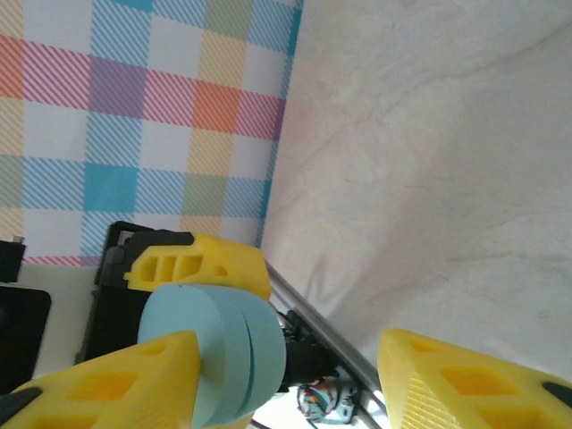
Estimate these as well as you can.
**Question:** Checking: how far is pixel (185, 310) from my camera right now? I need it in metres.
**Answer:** It's roughly 0.111 m from the lens.

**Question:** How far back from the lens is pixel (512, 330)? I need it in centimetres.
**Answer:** The camera is 30.2 cm from pixel (512, 330).

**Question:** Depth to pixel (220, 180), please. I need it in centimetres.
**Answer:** About 72.5 cm from the camera.

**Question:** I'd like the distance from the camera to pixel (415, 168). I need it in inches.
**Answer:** 15.9 in, roughly.

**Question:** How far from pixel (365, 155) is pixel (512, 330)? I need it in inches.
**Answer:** Roughly 10.4 in in a straight line.

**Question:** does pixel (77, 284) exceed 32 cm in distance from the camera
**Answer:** no

